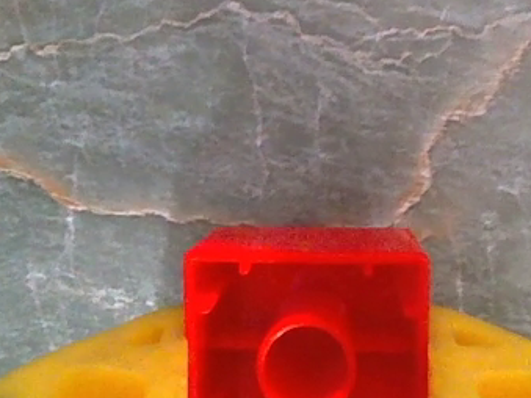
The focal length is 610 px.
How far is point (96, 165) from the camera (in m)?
0.106
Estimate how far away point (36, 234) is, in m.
0.107
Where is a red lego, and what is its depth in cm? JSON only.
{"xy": [306, 318], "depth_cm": 7.0}
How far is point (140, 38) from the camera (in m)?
0.106
